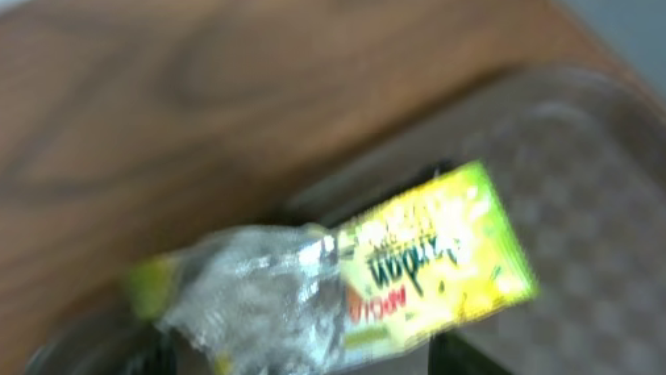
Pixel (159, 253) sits 179 millimetres from the camera.
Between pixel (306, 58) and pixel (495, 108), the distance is 94 millimetres.
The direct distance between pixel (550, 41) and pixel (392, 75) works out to 83 millimetres.
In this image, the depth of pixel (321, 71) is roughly 213 millimetres.
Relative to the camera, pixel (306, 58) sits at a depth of 215 millimetres.
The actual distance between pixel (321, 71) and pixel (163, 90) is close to 78 millimetres.
